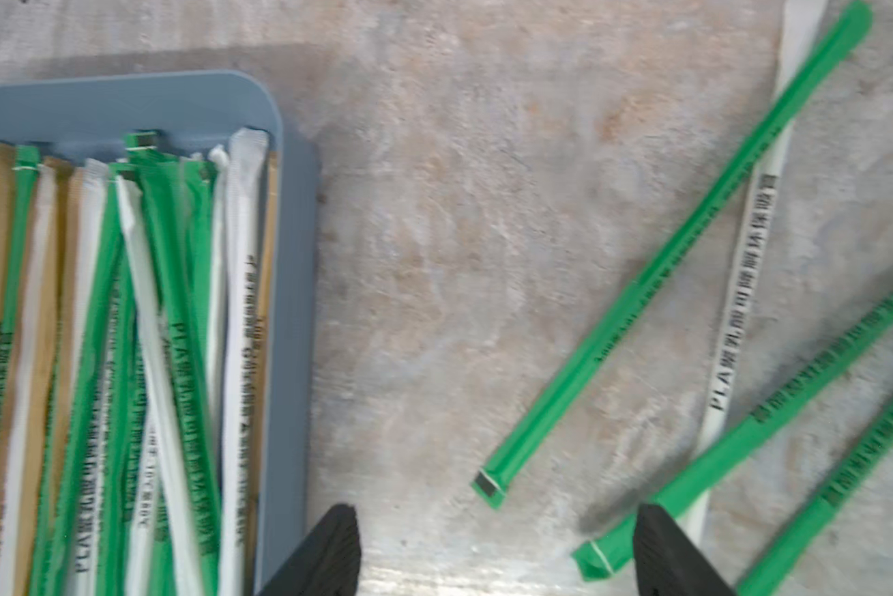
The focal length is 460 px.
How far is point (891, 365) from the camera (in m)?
0.18
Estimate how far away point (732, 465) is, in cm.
17.2
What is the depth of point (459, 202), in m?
0.21
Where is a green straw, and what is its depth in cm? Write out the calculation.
Position in the image: (494, 477)
Edge pixels: (482, 496), (865, 4)
Size in pixels = sqrt((865 - 482)^2 + (496 - 4)^2) = 624 px
True size ≈ 24.2 cm
Distance from the camera = focal length * true size / size in pixels = 460 * 24.2 / 624 = 17.8 cm
